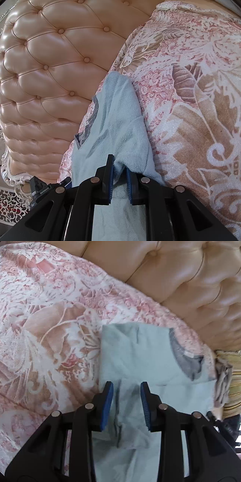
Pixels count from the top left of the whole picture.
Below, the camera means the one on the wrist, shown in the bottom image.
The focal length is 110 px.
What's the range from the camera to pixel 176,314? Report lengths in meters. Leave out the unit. 0.360
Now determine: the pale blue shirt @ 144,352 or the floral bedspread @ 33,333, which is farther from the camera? pale blue shirt
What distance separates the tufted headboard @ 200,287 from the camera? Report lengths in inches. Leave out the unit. 8.6
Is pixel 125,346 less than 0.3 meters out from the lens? Yes.
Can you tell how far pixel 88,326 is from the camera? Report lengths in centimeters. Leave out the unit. 14.5
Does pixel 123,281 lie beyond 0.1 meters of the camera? Yes.
